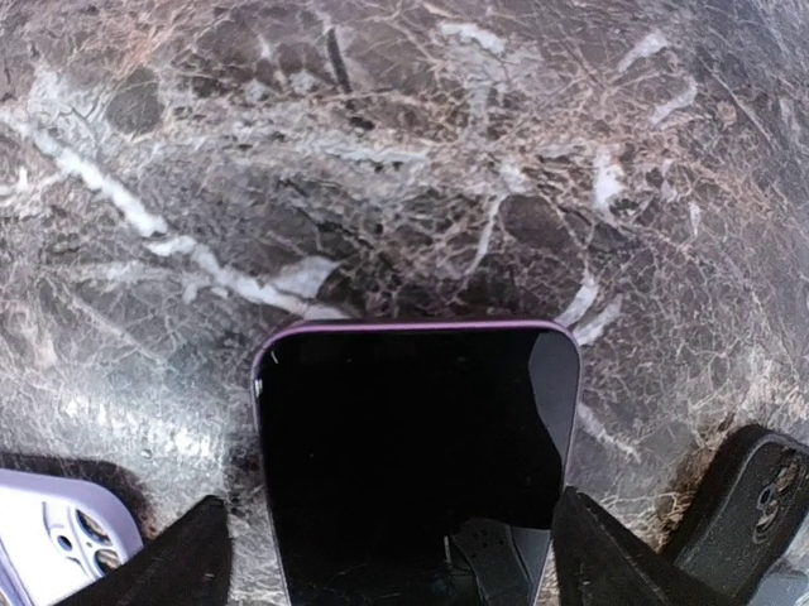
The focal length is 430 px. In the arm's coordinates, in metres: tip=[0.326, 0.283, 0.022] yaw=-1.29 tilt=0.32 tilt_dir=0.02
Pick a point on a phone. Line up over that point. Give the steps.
Phone: pixel (417, 436)
Going straight down, the gripper lands at: (392, 513)
Gap right in the picture ~ 0.005 m
Gap up in the picture ~ 0.022 m
Picture right, in the arm's axes = (cos(yaw), sin(yaw)) = (cos(-1.29), sin(-1.29)) = (0.277, -0.961)
Picture up, in the arm's axes = (-sin(yaw), cos(yaw)) = (0.961, 0.277)
Move = gap right * picture right + gap up * picture up = 0.005 * (0.277, -0.961) + 0.022 * (0.961, 0.277) = (0.023, 0.001) m
Target = tip + move = (0.326, 0.283) + (0.023, 0.001) = (0.349, 0.284) m
Distance to move = sqrt(0.023**2 + 0.001**2) = 0.023 m
Lined up before the move (within 0.02 m)? 0.023 >= 0.02, so no
